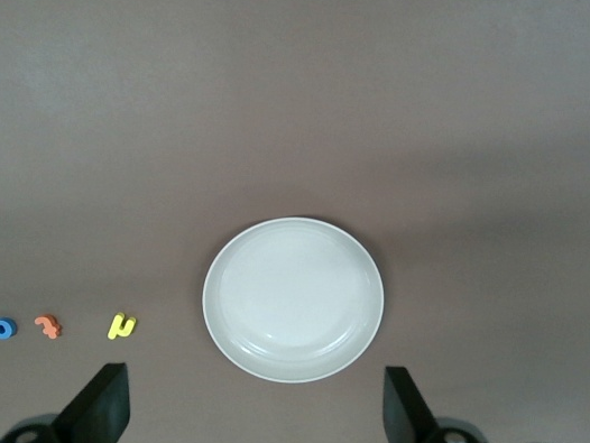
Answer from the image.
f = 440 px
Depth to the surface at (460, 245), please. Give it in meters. I'd estimate 0.486 meters.
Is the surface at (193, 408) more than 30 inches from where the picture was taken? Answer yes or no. no
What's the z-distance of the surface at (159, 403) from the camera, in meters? It's about 0.537 meters away.
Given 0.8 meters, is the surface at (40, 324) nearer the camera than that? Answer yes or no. yes
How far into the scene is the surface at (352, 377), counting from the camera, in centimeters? Maybe 53.0 centimeters.
